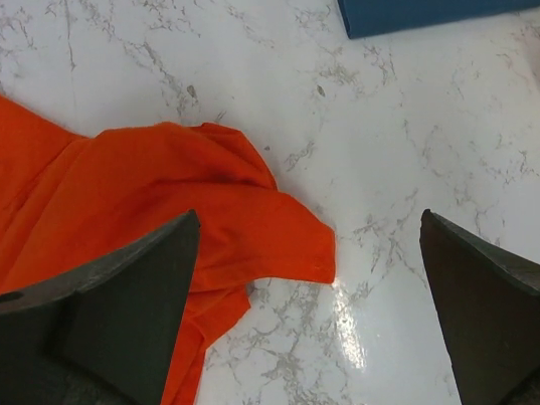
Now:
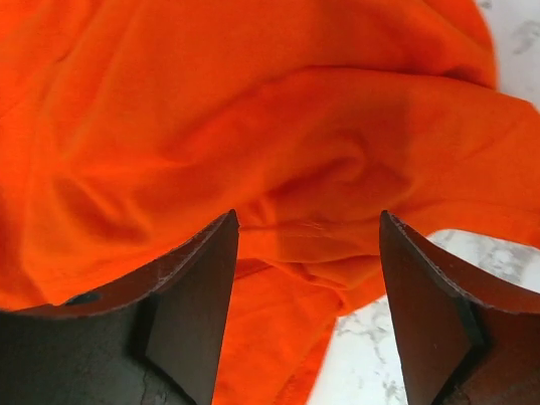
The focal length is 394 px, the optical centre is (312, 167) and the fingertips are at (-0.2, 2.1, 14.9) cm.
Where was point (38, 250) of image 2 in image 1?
out of view
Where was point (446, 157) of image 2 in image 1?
[247, 228]
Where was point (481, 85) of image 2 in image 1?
[259, 188]
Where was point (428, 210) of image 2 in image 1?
[248, 263]
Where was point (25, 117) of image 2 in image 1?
out of view
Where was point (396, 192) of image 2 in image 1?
[219, 250]
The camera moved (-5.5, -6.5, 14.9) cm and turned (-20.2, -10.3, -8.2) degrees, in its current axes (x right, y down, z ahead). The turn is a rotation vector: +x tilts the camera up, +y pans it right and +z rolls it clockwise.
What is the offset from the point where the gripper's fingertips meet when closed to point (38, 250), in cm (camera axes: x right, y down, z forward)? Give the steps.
In image 1: out of view, so can't triangulate
Estimated depth: about 22.4 cm
Right of the camera: about -15.8 cm
Down from the camera: about 4.8 cm
From the fingertips = (right, down, depth) - fingertips = (-15.8, 4.8, 22.4) - (-0.2, 2.1, 14.9) = (-15.6, 2.7, 7.5) cm
Between the fingers? no
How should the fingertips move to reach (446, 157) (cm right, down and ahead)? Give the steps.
In image 1: (247, 228)
Lens distortion: small
With the camera's turn undone = (247, 228) rotated by (20.2, 10.3, 8.2) degrees = (321, 83)
Disparity in x = 321 - 446 = -125 px
Pixels from centre = 321 - 312 = 9 px
Depth = (focal length * move right - pixels from centre * move ahead) / disparity = (394 * (-5.5) - 9 * 14.9) / (-125) = (-2167 - 134.1) / (-125) = -2301.1 / (-125) = 18.4 cm
Right of the camera = (x - centre x) * depth / focal length = (446 - 312) * 18.4 / 394 = 6.3 cm
Down from the camera = (y - centre y) * depth / focal length = (157 - 167) * 18.4 / 394 = -0.5 cm
From the fingertips = (right, down, depth) - fingertips = (6.3, -0.5, 18.4) - (-0.2, 2.1, 14.9) = (6.5, -2.6, 3.5) cm
Between the fingers? no
